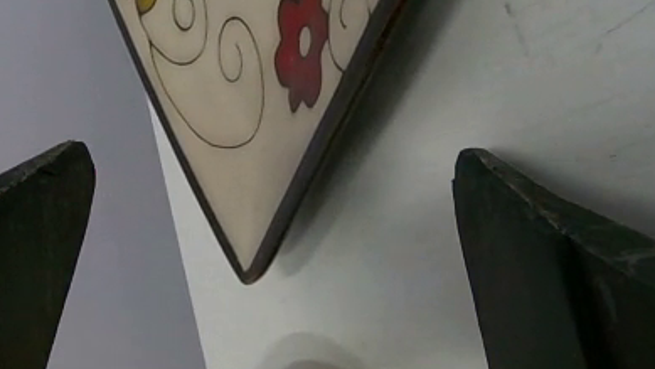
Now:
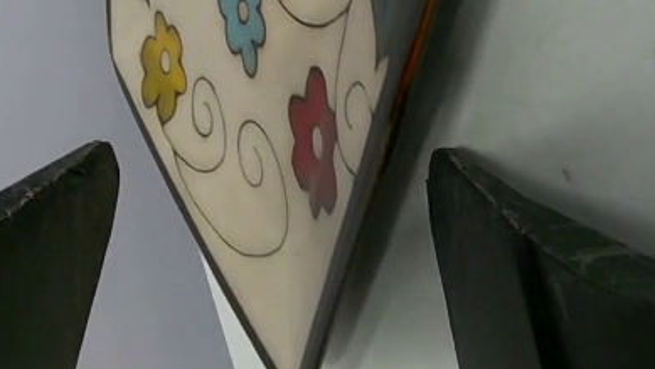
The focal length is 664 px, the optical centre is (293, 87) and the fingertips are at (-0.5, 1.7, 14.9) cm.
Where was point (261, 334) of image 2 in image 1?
[222, 220]
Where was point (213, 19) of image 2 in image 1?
out of view
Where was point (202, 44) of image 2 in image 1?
out of view
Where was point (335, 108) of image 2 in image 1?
[329, 9]
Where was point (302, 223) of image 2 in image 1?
[277, 118]
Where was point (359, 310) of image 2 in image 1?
[321, 202]
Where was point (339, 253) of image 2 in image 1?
[313, 150]
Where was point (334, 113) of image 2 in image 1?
[327, 14]
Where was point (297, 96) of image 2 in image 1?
out of view
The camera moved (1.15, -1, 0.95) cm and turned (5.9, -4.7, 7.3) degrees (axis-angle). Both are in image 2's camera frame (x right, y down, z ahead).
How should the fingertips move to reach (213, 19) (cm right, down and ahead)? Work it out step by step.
Match in image 1: out of view, so can't triangulate
Depth by eye ~ 23.1 cm
Right of the camera = (x - centre x) * depth / focal length = (213 - 293) * 23.1 / 664 = -2.8 cm
Down from the camera = (y - centre y) * depth / focal length = (19 - 87) * 23.1 / 664 = -2.4 cm
From the fingertips = (right, down, depth) - fingertips = (-2.8, -2.4, 23.1) - (-0.5, 1.7, 14.9) = (-2.3, -4.1, 8.2) cm
Between the fingers? no
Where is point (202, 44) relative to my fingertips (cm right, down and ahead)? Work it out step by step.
Match in image 1: out of view, so can't triangulate
Depth by eye ~ 24.2 cm
Right of the camera = (x - centre x) * depth / focal length = (202 - 293) * 24.2 / 664 = -3.3 cm
Down from the camera = (y - centre y) * depth / focal length = (44 - 87) * 24.2 / 664 = -1.6 cm
From the fingertips = (right, down, depth) - fingertips = (-3.3, -1.6, 24.2) - (-0.5, 1.7, 14.9) = (-2.8, -3.3, 9.3) cm
Between the fingers? no
